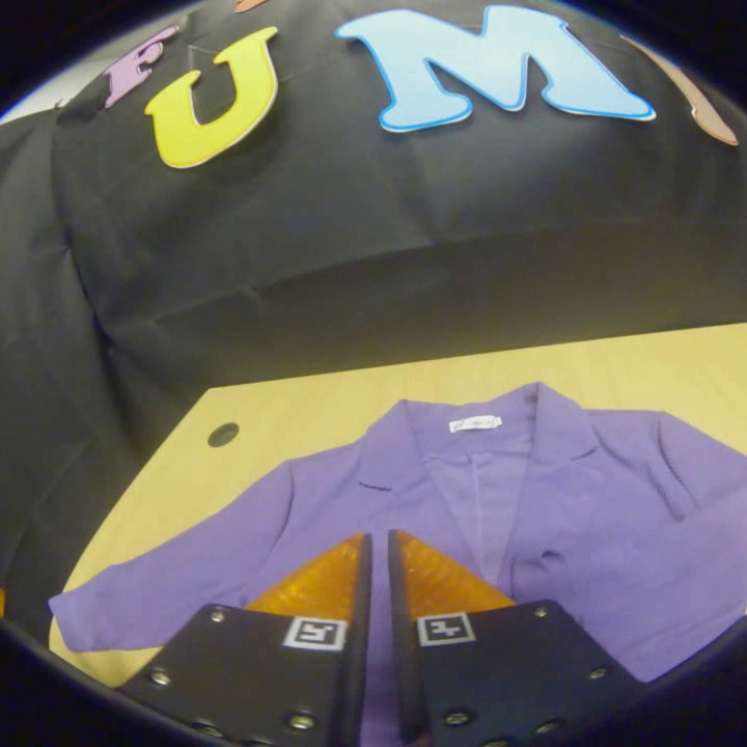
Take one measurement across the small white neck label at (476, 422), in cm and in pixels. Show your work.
Real size ≈ 5.7 cm
Opposite edges: (448, 425), (502, 420)
Apparent size = √((502 - 448)² + (425 - 420)²) = 54 px
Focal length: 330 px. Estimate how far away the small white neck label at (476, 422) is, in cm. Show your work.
Distance = focal length × real size / apparent size = 330 × 5.7 / 54 = 34.8 cm
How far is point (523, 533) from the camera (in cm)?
21.1
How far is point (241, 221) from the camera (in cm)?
40.1
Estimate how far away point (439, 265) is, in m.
0.385
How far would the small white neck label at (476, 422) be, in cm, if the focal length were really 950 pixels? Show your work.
Distance = focal length × real size / apparent size = 950 × 5.7 / 54 = 100.3 cm
